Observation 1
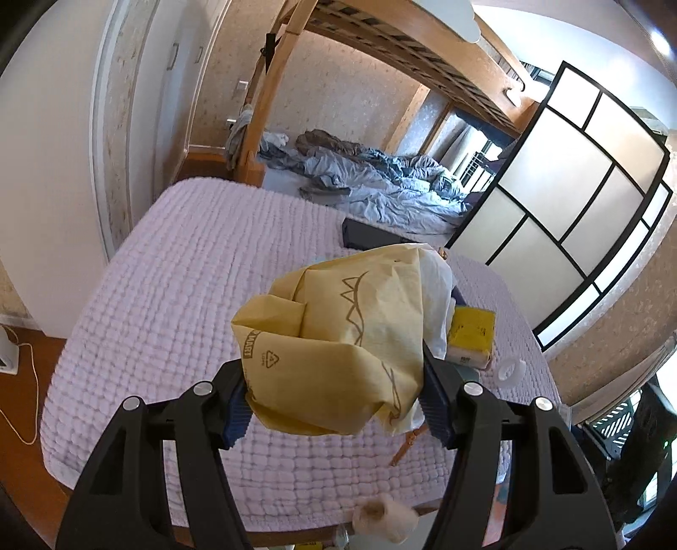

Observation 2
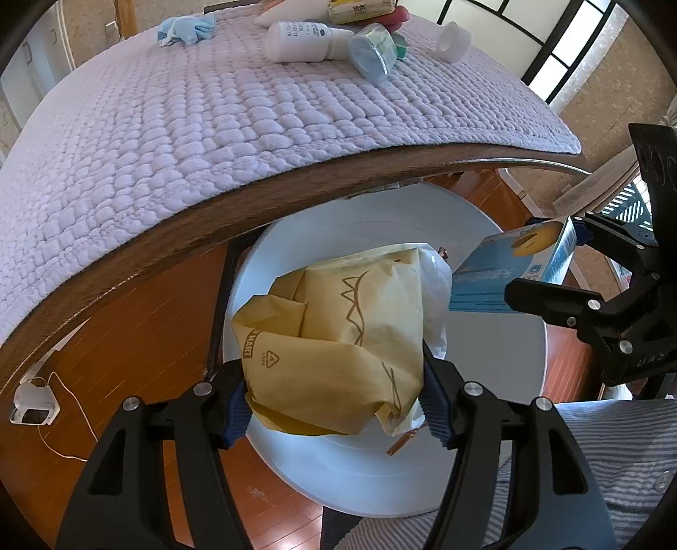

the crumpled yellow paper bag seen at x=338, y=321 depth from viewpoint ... 8.2 cm
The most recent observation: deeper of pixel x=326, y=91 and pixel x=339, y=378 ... Pixel x=326, y=91
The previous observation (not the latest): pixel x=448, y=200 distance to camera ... 218.3 cm
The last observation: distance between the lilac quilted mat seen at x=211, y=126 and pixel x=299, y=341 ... 8.9 cm
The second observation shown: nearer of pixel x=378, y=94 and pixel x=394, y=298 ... Pixel x=394, y=298
